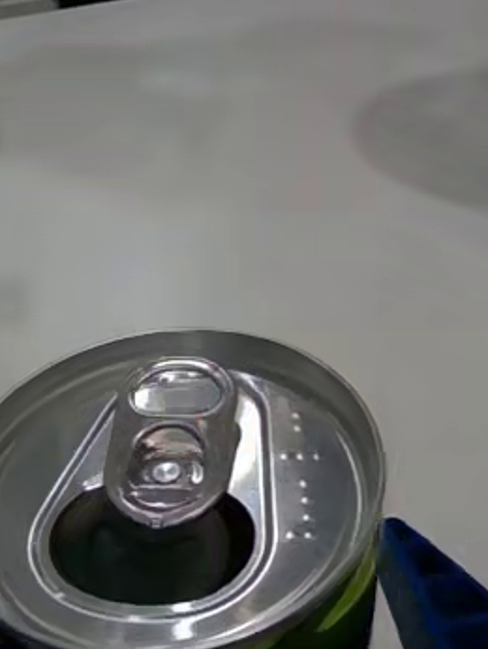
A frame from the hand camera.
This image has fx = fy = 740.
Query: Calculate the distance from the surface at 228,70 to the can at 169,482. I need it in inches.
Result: approx 20.4 inches
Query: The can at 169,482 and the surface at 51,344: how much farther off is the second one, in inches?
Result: Something like 7.7 inches.
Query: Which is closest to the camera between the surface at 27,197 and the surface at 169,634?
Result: The surface at 169,634 is closest.
